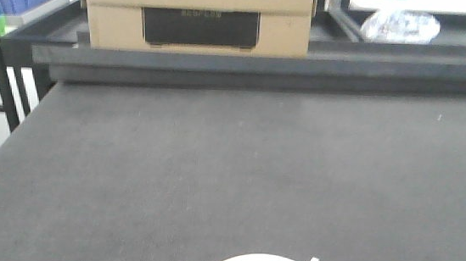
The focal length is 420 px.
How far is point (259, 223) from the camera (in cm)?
54.9
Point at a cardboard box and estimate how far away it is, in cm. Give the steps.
Location: (237, 22)
Edge pixels: (89, 22), (310, 22)
Size in the image = 310 − 89 = 221 px
Real size ≈ 46.3 cm
Distance = focal length × real size / size in the image = 420 × 46.3 / 221 = 88.0 cm
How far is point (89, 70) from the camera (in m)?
0.921
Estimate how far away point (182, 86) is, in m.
0.939
